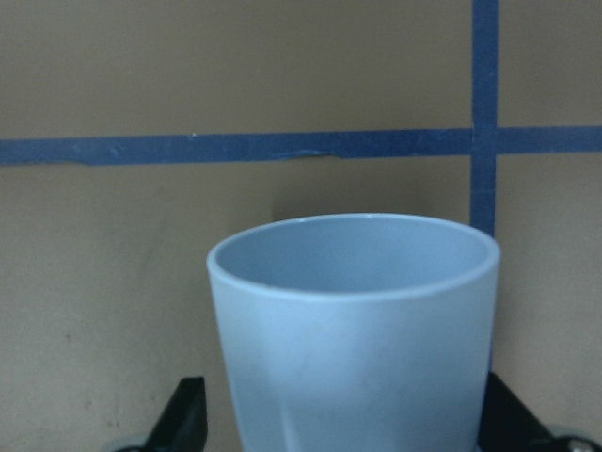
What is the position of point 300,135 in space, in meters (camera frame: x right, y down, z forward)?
(-0.001, -0.034, 0.159)

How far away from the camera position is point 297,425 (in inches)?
4.13

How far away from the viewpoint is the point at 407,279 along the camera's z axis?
0.505 ft

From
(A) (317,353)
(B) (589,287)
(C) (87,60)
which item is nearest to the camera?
(A) (317,353)

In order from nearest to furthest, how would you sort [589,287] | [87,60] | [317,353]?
1. [317,353]
2. [87,60]
3. [589,287]

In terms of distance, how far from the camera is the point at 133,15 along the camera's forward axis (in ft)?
0.49

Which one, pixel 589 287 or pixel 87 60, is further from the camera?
pixel 589 287

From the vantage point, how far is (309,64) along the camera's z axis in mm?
157

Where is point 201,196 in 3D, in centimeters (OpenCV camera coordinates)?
(-3.7, -1.1, 15.9)

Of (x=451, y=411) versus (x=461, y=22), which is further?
(x=461, y=22)

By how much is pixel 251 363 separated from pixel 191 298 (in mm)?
64

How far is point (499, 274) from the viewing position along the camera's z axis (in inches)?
6.74

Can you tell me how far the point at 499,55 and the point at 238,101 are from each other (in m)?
0.10

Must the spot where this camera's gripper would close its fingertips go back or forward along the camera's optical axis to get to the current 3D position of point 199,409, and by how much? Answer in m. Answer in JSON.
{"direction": "back", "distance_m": 0.022}

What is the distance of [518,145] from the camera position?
16.5 cm

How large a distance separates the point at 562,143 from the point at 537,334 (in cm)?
7.6

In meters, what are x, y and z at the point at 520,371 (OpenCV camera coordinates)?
(0.088, 0.058, 0.176)

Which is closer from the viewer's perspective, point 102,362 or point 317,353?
point 317,353

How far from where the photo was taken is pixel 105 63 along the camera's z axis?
0.497ft

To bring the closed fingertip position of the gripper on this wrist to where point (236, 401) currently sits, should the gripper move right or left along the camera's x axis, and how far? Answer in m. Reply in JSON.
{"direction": "left", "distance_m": 0.037}

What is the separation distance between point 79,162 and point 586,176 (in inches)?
7.49

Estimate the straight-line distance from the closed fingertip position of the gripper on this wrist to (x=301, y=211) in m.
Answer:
0.07

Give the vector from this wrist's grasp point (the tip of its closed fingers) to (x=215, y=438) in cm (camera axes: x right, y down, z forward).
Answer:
(-4.6, 2.4, 0.9)

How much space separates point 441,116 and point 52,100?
139mm

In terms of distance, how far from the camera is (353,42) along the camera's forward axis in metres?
0.16

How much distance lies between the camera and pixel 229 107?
0.513ft

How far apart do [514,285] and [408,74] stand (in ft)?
0.30
